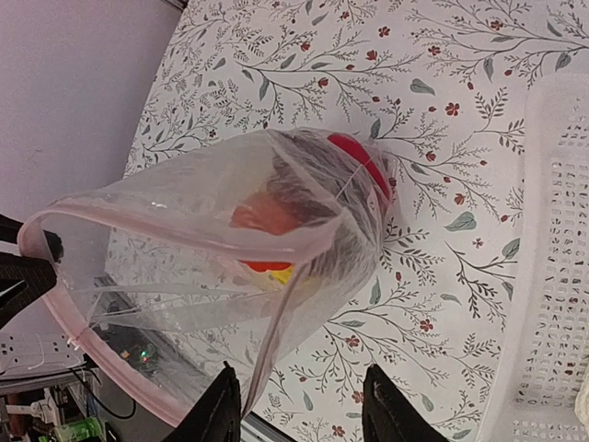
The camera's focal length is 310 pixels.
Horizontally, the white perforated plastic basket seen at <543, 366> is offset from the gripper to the right.
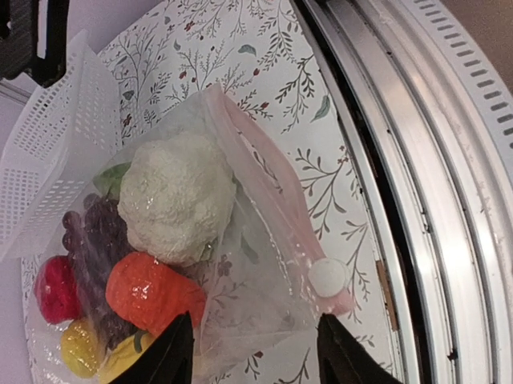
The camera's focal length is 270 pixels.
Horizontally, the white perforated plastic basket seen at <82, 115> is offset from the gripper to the left.
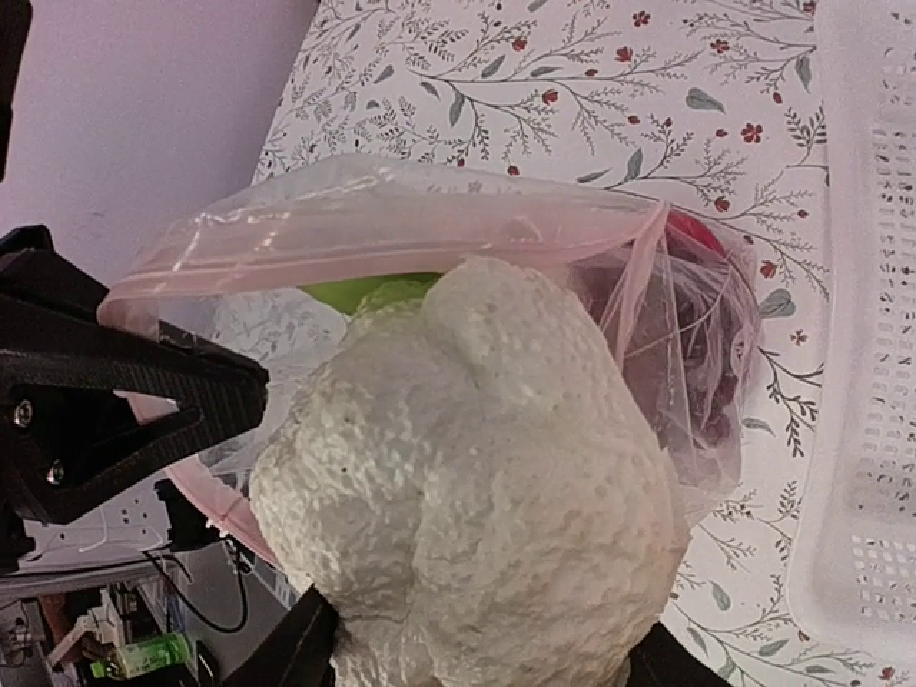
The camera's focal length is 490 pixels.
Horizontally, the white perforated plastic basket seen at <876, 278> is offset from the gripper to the right.
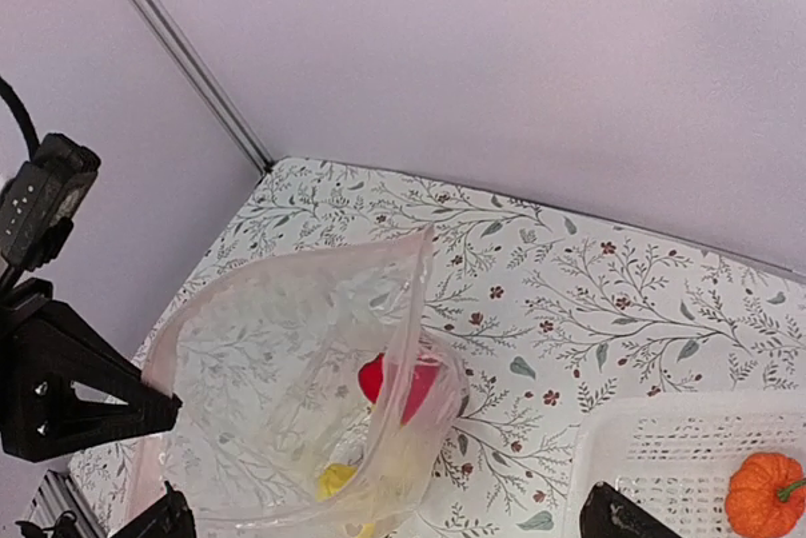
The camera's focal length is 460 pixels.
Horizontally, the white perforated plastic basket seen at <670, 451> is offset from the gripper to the right.
